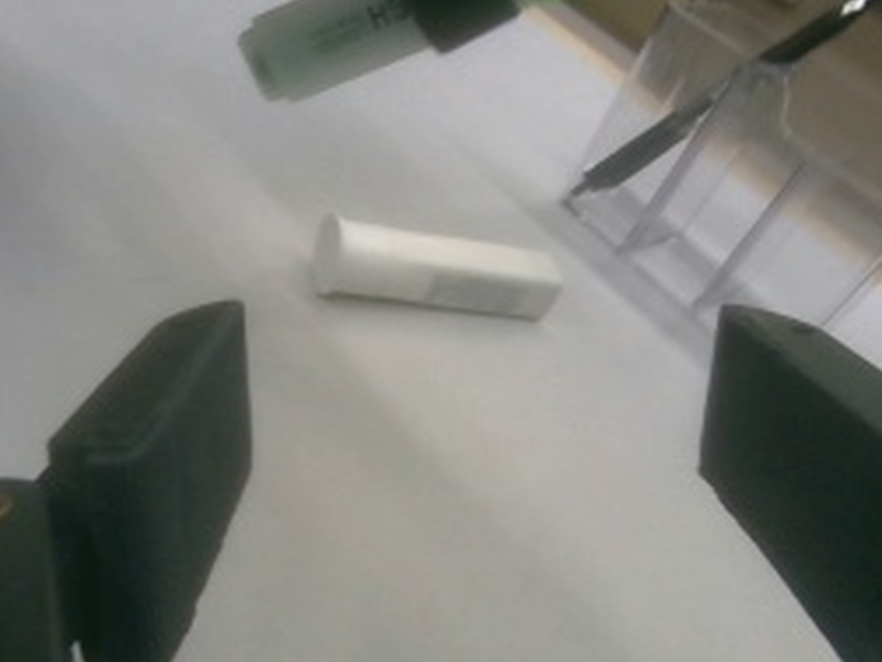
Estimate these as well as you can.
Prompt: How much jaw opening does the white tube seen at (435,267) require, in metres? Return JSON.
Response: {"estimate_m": 0.025}

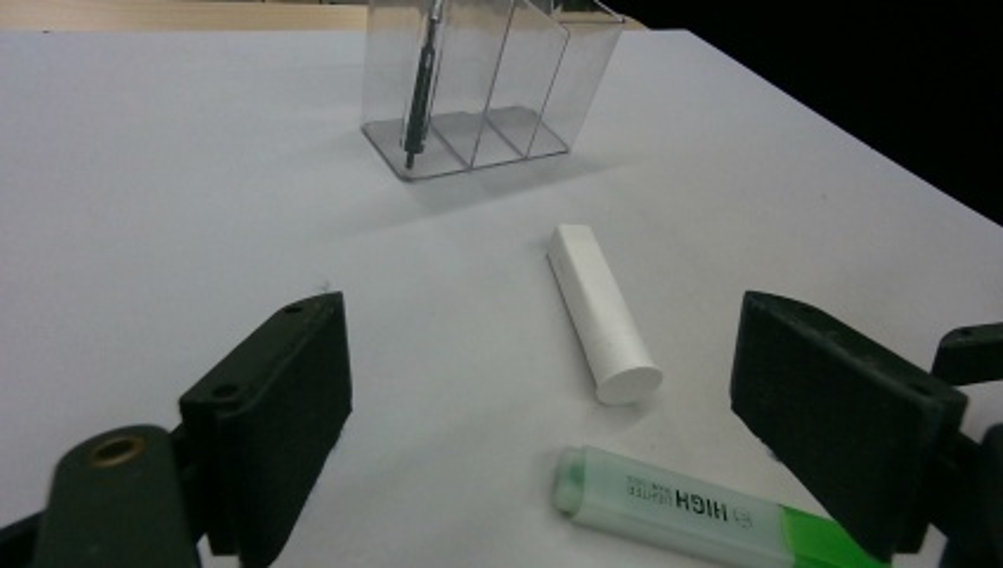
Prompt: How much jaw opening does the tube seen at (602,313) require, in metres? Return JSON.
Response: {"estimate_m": 0.024}

